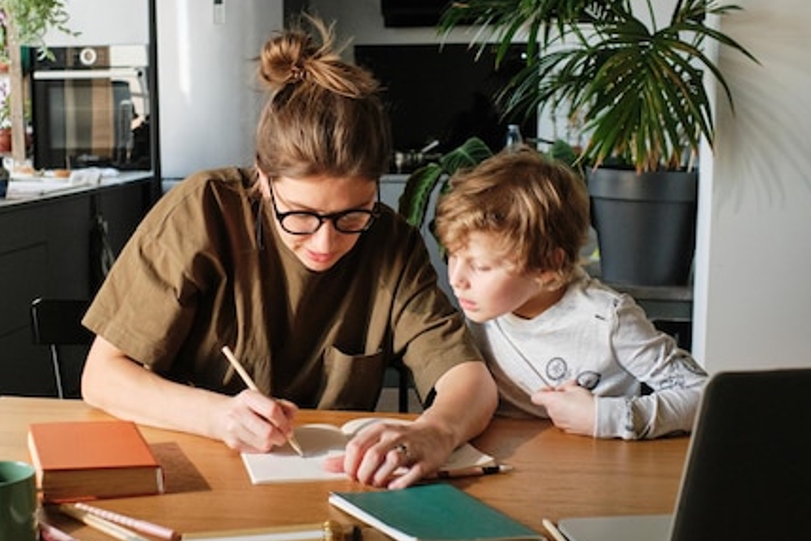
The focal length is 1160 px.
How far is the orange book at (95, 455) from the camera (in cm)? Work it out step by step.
Opposite edges: (32, 464), (154, 454)
Real size across the line of sight: about 14.3 cm
Apparent size = sqrt((154 - 32)^2 + (464 - 454)^2) = 122 px
Distance = focal length * real size / apparent size = 1160 * 14.3 / 122 = 136.0 cm
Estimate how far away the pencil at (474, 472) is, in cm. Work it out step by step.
Opposite edges: (436, 476), (510, 468)
Real size across the line of sight: about 9.3 cm
Apparent size = sqrt((510 - 436)^2 + (476 - 468)^2) = 74 px
Distance = focal length * real size / apparent size = 1160 * 9.3 / 74 = 145.8 cm
